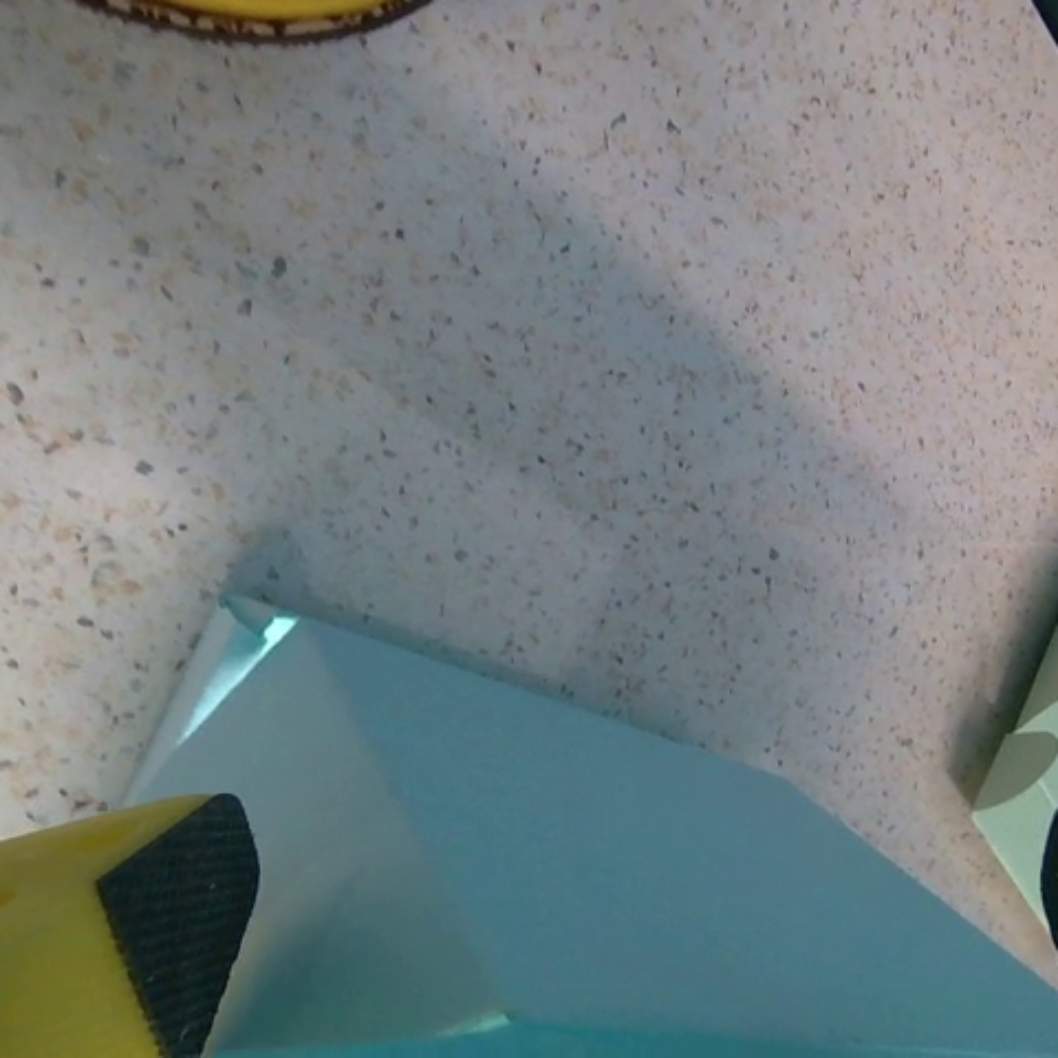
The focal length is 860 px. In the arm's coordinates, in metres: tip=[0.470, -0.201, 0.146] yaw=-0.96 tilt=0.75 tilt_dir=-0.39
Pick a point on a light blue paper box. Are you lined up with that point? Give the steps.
Light blue paper box: at (505, 871)
Where the gripper would land if lowered vertically: (373, 680)
Gap right in the image ~ -0.006 m, after correcting for the viewing angle (in raw pixels, the point is right of the landing spot)
Gap up in the image ~ -0.010 m
Image right, in the arm's axes = (cos(yaw), sin(yaw)) = (cos(-0.96), sin(-0.96)) = (0.574, -0.819)
Image up, in the arm's axes = (-sin(yaw), cos(yaw)) = (0.819, 0.574)
Move = gap right * image right + gap up * image up = -0.006 * (0.574, -0.819) + (-0.010) * (0.819, 0.574) = (-0.012, -0.001) m
New position = tip + move = (0.470, -0.201) + (-0.012, -0.001) = (0.458, -0.202) m
Length of the move = sqrt((-0.012)**2 + (-0.001)**2) = 0.012 m
Lined up (within 0.02 m)? 0.012 < 0.02, so yes
